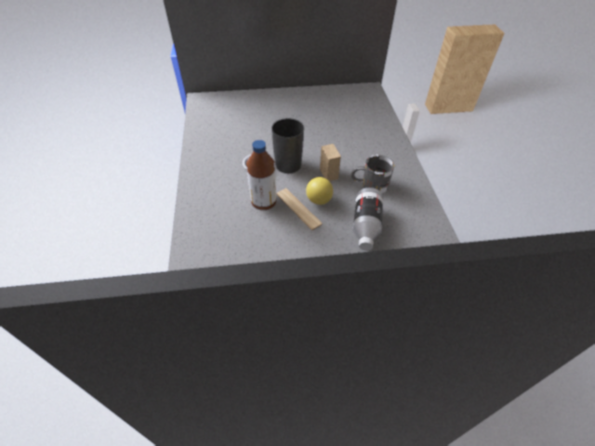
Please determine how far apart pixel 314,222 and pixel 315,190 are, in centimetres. 7.7 cm.
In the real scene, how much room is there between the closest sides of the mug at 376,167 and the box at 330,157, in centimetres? 3.4 cm.
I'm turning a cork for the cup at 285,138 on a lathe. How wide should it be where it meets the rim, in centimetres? 8.0 cm.
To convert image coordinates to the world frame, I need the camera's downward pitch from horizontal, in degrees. 50°.
